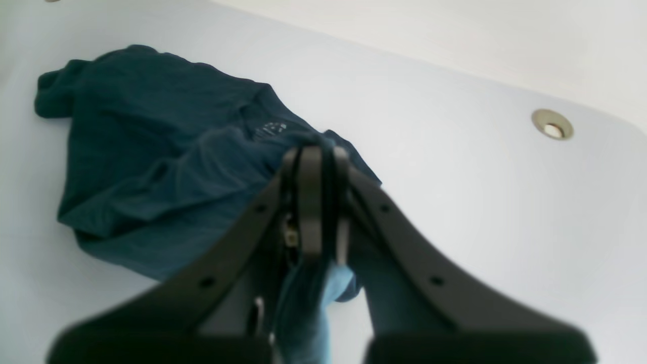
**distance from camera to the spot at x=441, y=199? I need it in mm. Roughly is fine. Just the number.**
360

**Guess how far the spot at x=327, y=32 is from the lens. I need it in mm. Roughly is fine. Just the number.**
500

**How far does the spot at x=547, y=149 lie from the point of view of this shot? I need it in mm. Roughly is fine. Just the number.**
433

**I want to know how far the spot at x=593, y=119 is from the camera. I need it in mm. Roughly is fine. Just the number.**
487

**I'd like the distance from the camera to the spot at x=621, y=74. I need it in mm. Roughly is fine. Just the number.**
450

